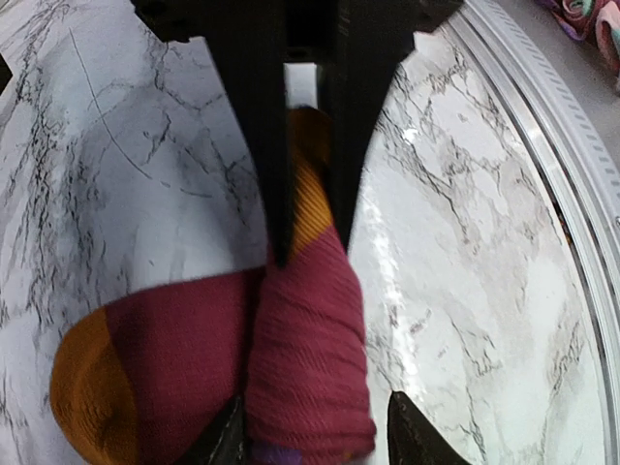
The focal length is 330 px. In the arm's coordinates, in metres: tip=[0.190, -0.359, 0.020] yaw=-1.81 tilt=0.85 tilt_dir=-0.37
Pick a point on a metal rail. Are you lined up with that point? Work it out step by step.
Metal rail: pixel (571, 195)
Spot straight below the gripper: (319, 409)
Gap right in the image ~ 0.165 m
Gap up in the image ~ 0.101 m
Image right, in the arm's axes = (cos(yaw), sin(yaw)) = (cos(-1.81), sin(-1.81)) = (-0.237, -0.972)
Image up, in the arm's axes = (-sin(yaw), cos(yaw)) = (0.972, -0.237)
Move = gap right * image right + gap up * image up = 0.165 * (-0.237, -0.972) + 0.101 * (0.972, -0.237) = (0.059, -0.184) m
Target = tip + move = (0.190, -0.359) + (0.059, -0.184) = (0.249, -0.543) m
Length of the move = sqrt(0.059**2 + (-0.184)**2) = 0.193 m
Lined up (within 0.02 m)? 0.193 >= 0.02, so no
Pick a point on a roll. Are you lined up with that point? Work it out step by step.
Roll: pixel (306, 339)
Spot straight below the gripper: (319, 409)
Gap right in the image ~ -0.006 m
Gap up in the image ~ 0.020 m
Image right, in the arm's axes = (cos(yaw), sin(yaw)) = (cos(-1.81), sin(-1.81)) = (-0.237, -0.972)
Image up, in the arm's axes = (-sin(yaw), cos(yaw)) = (0.972, -0.237)
Move = gap right * image right + gap up * image up = -0.006 * (-0.237, -0.972) + 0.020 * (0.972, -0.237) = (0.021, 0.001) m
Target = tip + move = (0.190, -0.359) + (0.021, 0.001) = (0.211, -0.358) m
Length of the move = sqrt(0.021**2 + 0.001**2) = 0.021 m
Lined up (within 0.02 m)? 0.021 >= 0.02, so no
